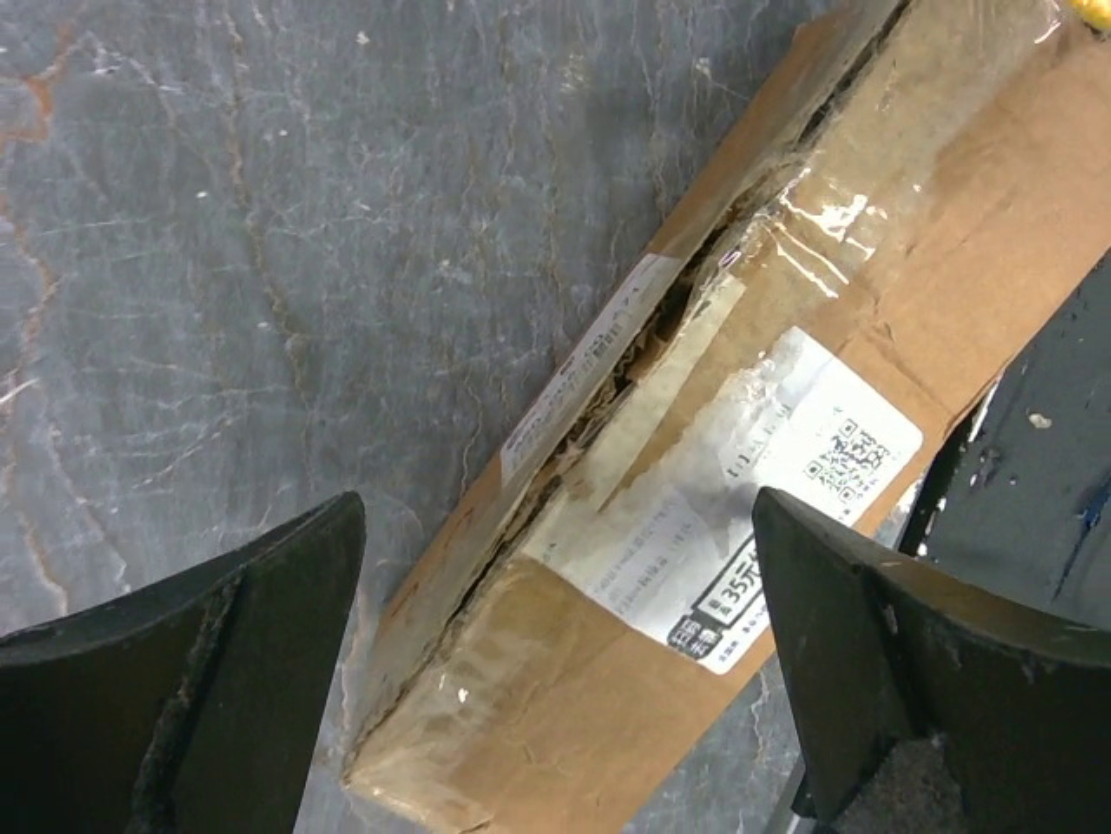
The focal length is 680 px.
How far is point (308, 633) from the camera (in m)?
0.121
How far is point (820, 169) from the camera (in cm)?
13.6
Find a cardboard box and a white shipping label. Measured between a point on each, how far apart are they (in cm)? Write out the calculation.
Cardboard box: at (900, 209), depth ≈ 13.9 cm
White shipping label: at (795, 424), depth ≈ 14.8 cm
Offset across the image ≈ 4.8 cm
Depth offset = 14.8 − 13.9 = 0.9 cm
Straight-line distance = √(offset across the image² + depth offset²) = √(4.8² + 0.9²) = 4.9 cm
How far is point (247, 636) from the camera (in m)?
0.098
